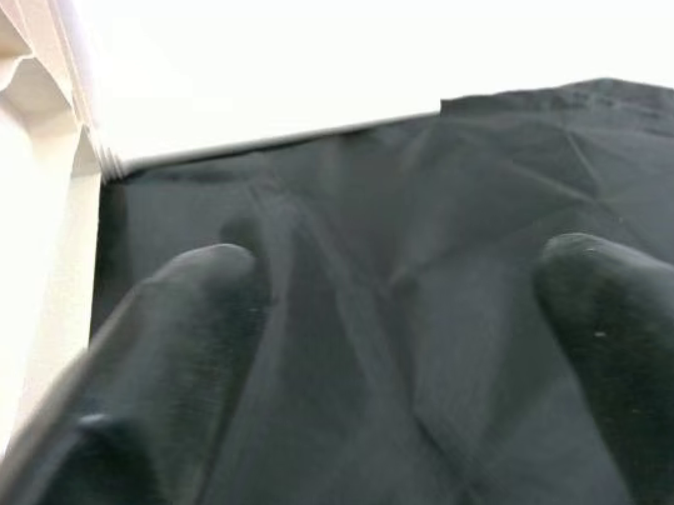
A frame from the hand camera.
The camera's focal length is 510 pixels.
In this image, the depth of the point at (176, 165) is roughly 46.9 centimeters.
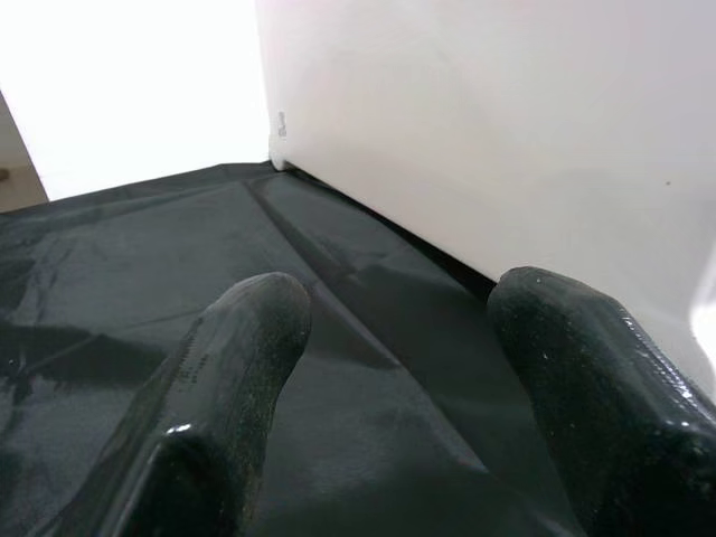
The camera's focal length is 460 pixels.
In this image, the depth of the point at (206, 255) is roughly 36.1 centimeters.
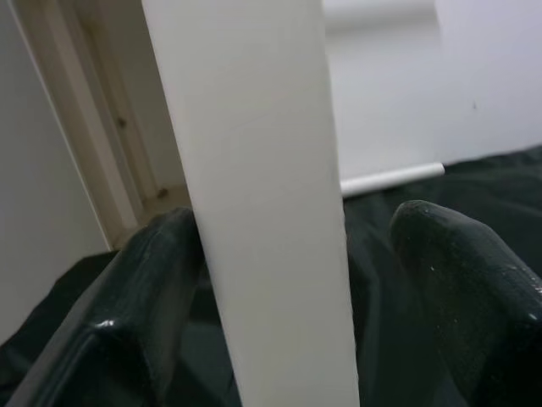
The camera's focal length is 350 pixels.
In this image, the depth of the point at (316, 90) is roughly 7.4 centimeters.
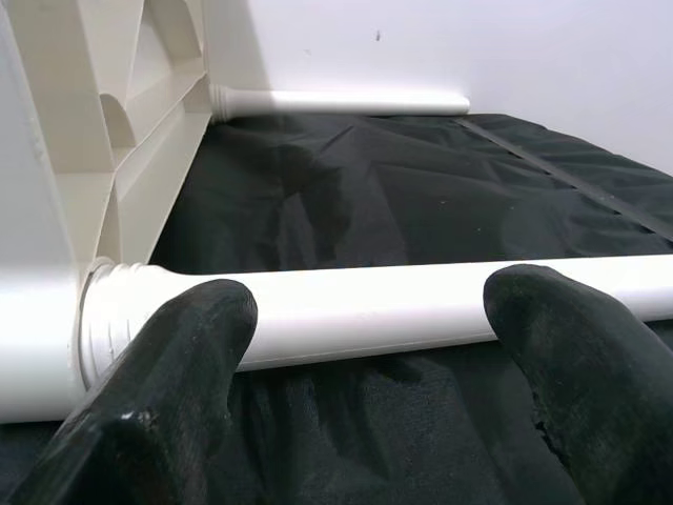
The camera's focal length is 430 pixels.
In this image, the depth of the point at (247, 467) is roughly 12.6 centimeters.
